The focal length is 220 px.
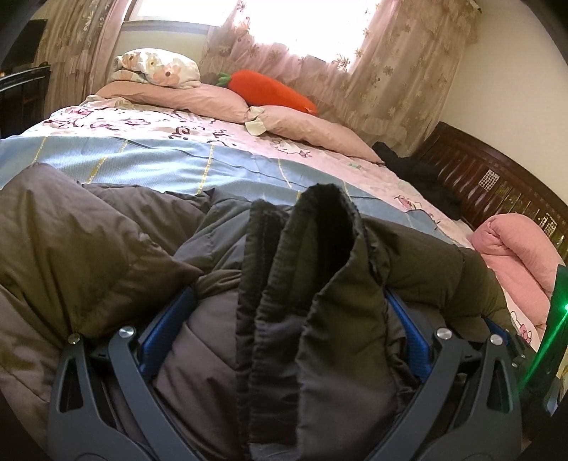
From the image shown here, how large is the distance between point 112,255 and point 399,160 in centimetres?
113.9

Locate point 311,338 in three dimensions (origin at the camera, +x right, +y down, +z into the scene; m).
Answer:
(0.011, 0.043, 0.076)

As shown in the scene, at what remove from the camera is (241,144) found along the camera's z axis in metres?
0.502

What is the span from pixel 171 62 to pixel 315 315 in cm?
92.5

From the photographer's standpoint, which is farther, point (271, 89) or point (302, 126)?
point (271, 89)

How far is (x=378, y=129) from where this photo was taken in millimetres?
1214

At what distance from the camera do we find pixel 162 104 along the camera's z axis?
61.4 cm

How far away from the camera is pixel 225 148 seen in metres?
0.410

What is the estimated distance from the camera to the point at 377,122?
1.190m

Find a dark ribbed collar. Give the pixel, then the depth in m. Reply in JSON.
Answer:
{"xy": [319, 230], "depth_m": 0.099}

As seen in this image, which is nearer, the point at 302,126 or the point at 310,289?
the point at 310,289

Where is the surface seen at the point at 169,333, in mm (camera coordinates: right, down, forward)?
(-50, 47, 77)

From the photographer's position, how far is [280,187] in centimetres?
34.6

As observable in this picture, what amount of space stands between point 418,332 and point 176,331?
10.6 centimetres

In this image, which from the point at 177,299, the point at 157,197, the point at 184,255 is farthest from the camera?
the point at 157,197

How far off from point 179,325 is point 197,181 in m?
0.228

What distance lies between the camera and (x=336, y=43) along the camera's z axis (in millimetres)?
862

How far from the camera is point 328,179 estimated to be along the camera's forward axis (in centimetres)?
48.8
